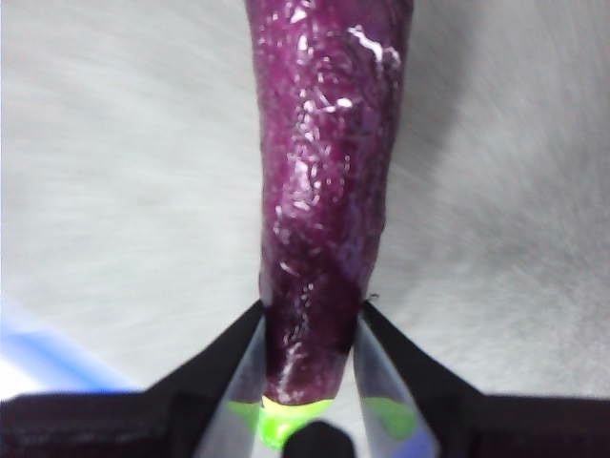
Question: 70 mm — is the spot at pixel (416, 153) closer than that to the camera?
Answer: No.

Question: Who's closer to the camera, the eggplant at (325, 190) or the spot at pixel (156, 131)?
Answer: eggplant at (325, 190)

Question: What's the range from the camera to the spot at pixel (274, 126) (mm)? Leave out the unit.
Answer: 96

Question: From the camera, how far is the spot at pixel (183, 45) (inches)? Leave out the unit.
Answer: 6.2

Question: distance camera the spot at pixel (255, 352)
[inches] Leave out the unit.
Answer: 4.1

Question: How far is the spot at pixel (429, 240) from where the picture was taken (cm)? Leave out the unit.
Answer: 15.6

